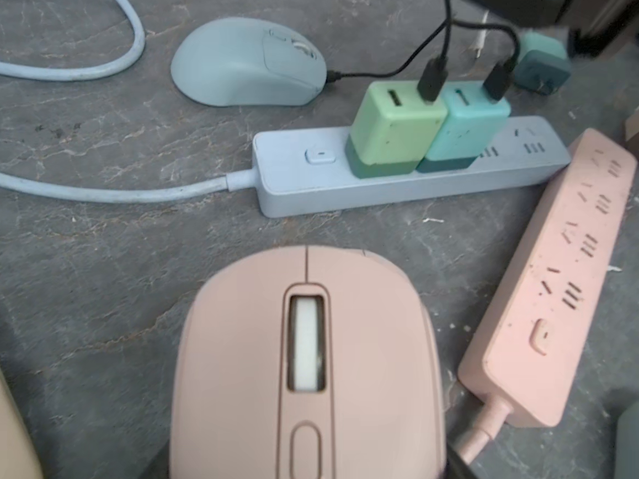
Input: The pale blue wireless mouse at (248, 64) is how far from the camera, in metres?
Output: around 0.244 metres
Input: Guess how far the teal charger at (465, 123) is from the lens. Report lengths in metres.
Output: around 0.200 metres
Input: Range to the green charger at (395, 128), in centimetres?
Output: around 18.9 centimetres
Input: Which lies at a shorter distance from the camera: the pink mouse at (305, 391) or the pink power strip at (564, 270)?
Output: the pink mouse
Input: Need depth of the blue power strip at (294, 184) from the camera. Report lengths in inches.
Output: around 8.3 inches
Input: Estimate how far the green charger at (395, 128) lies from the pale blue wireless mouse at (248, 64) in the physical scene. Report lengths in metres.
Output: around 0.114 metres
